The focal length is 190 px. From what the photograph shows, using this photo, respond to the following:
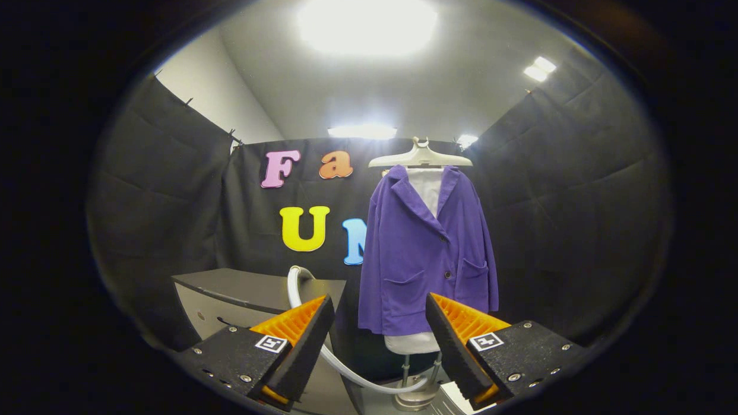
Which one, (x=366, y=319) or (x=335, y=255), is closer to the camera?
(x=366, y=319)

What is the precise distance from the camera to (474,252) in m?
0.496

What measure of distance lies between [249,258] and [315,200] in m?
0.590

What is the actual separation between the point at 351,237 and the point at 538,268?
3.299 feet

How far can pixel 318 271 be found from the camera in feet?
3.342

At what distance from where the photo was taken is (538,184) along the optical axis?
650 mm

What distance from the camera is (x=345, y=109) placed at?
8.295ft

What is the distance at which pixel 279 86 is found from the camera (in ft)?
5.880

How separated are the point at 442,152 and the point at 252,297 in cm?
169.4

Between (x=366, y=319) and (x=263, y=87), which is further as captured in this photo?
(x=263, y=87)

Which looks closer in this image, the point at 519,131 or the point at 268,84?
the point at 519,131

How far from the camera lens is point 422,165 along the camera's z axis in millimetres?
641

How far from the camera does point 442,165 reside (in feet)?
2.090

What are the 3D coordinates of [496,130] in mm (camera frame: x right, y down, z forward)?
(800, -580, 956)

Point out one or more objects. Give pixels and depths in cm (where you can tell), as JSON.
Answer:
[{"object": "purple jacket", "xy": [423, 254], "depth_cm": 51.9}, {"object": "hanger", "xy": [420, 156]}, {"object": "white hose", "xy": [340, 367]}, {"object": "dark cabinet", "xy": [254, 290], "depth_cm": 42.1}, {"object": "white shirt", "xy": [427, 187], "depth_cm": 59.7}]

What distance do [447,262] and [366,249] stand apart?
24.3 cm

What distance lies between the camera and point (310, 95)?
2.113m

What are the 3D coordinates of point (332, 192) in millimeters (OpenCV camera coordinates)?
(-227, -111, 1198)
